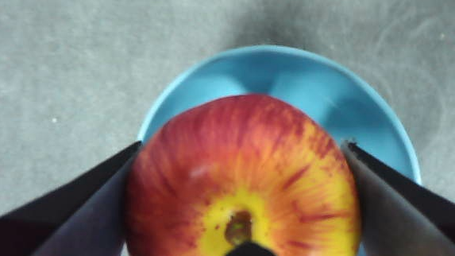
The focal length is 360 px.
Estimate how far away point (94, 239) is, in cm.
9.2
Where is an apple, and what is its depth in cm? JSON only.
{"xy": [241, 169], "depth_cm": 9.1}
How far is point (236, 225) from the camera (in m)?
0.088
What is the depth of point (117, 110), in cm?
22.5
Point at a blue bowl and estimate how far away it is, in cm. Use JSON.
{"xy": [301, 78], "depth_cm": 17.5}
